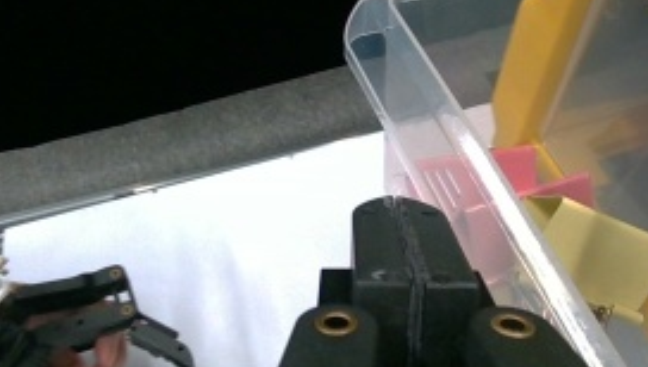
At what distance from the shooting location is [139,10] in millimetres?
1012

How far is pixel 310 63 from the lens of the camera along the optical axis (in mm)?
1243

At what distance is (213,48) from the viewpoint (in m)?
1.13

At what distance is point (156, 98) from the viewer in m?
1.21

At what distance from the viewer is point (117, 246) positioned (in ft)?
1.42

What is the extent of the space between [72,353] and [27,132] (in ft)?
3.48

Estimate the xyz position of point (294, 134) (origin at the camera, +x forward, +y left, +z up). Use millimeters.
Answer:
(1282, 72, 119)

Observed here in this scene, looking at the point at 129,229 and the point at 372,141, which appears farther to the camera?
the point at 372,141

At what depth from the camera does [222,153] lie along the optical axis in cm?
127.6

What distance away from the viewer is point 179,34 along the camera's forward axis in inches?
42.50

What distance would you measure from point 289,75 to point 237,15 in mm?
227

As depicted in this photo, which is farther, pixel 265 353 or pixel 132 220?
pixel 132 220

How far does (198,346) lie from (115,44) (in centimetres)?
85.1

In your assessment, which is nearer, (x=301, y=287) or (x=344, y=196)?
(x=301, y=287)

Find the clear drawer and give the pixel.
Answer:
(458, 94)

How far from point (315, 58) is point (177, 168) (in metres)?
0.42

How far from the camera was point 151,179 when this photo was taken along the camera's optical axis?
4.171 feet

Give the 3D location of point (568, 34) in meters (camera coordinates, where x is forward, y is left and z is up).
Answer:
(0.156, -0.075, 0.045)
